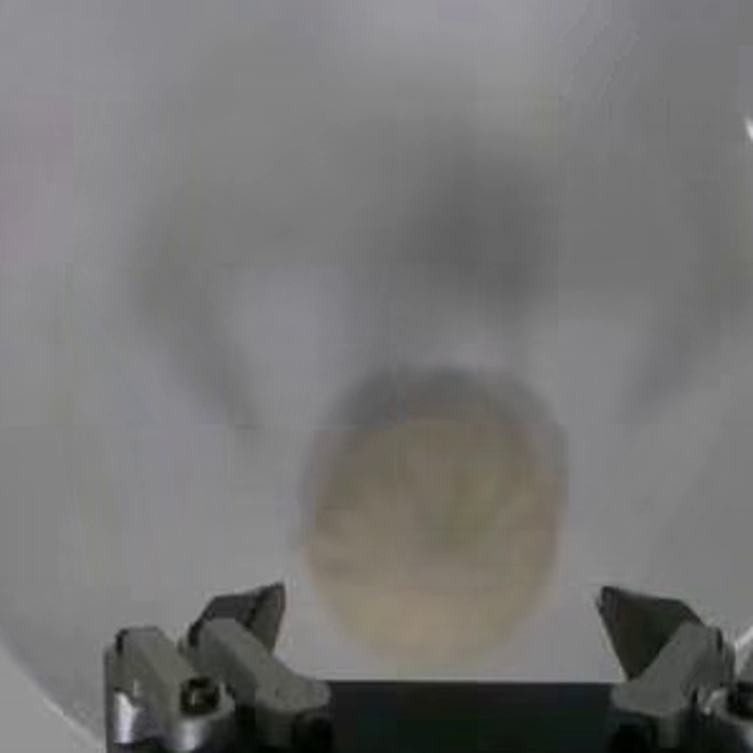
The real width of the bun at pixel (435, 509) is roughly 8.8 centimetres.
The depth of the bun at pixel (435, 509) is 28.3 centimetres.
